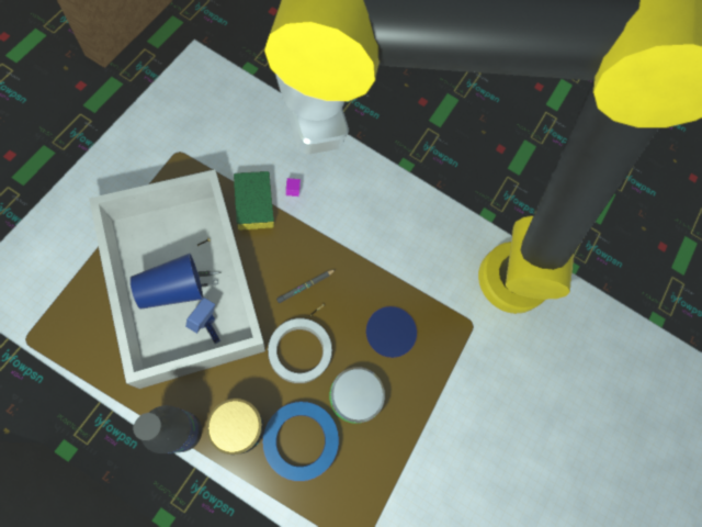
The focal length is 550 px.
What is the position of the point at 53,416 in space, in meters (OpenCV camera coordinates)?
(-0.856, 0.440, 1.582)

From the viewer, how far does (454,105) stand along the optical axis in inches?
81.84

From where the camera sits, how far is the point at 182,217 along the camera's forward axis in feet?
3.12

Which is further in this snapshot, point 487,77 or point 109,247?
point 487,77

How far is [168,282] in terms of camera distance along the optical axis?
2.639ft

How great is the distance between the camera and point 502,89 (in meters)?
2.13

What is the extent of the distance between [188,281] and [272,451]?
0.28m

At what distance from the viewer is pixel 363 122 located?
201.0 centimetres

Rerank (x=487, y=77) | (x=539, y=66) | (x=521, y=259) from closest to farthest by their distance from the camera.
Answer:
1. (x=539, y=66)
2. (x=521, y=259)
3. (x=487, y=77)

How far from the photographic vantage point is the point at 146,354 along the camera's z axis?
872 mm

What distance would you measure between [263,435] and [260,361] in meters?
0.12

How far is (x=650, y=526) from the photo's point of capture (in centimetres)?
88.1

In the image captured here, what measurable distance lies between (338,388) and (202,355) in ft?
0.70

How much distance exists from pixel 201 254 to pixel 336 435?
37.3 centimetres

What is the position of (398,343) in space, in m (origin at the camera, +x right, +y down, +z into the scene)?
(0.080, 0.133, 0.924)

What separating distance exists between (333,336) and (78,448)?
106.5 cm

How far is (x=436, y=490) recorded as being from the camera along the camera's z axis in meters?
0.86

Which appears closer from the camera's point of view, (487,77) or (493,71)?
(493,71)

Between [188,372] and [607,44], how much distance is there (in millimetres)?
715

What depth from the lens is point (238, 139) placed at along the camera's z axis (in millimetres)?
1014

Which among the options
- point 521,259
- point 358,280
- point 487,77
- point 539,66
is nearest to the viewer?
point 539,66

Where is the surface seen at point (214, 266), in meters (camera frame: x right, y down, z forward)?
(-0.231, 0.005, 0.930)
